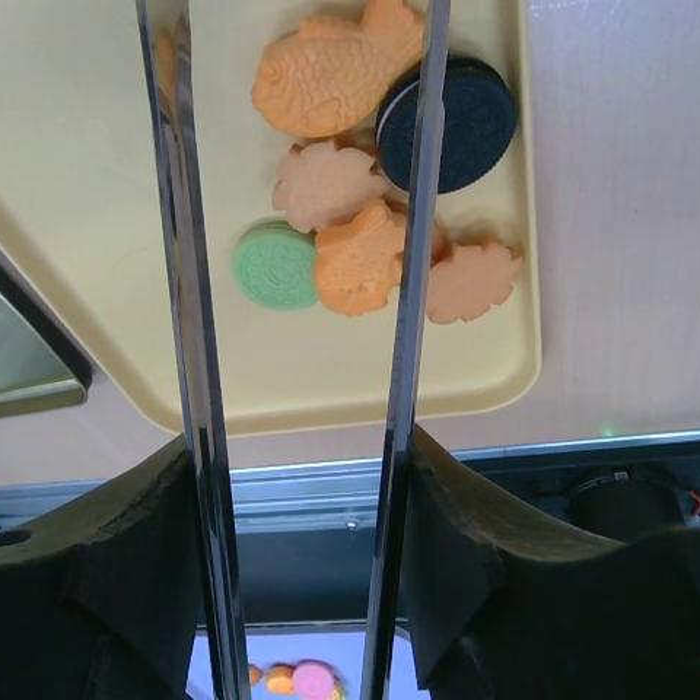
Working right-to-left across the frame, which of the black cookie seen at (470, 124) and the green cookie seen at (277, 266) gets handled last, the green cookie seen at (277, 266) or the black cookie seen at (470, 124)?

the green cookie

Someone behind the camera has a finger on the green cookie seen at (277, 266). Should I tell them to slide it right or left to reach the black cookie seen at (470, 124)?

right

